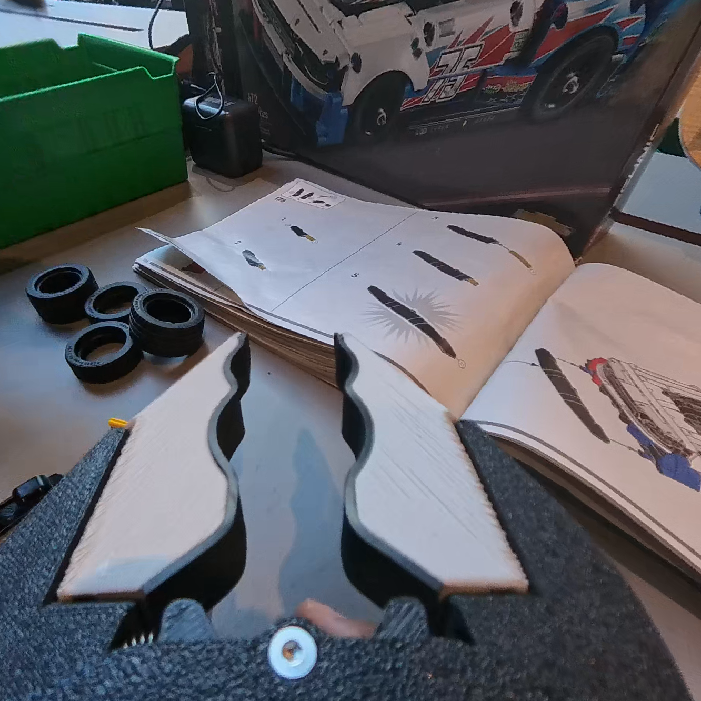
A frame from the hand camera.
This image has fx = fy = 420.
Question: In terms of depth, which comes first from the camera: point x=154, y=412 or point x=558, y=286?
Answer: Point x=154, y=412.

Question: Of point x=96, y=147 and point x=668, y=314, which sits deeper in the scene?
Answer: Point x=96, y=147.

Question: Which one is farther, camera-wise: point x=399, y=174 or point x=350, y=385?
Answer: Point x=399, y=174.

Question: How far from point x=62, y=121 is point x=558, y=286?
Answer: Roughly 39.0 cm.

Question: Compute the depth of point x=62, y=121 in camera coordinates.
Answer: Roughly 32.1 cm.

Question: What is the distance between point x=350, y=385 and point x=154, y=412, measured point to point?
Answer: Roughly 4.8 cm.

